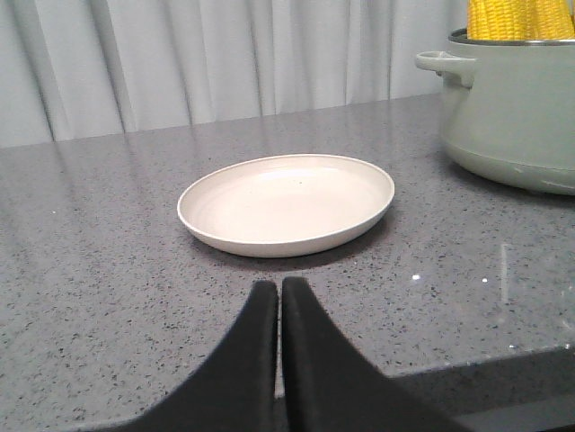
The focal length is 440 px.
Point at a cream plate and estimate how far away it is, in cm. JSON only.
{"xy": [285, 203], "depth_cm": 41.8}
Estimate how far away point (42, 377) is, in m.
0.254
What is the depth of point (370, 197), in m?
0.396
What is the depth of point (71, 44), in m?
0.723
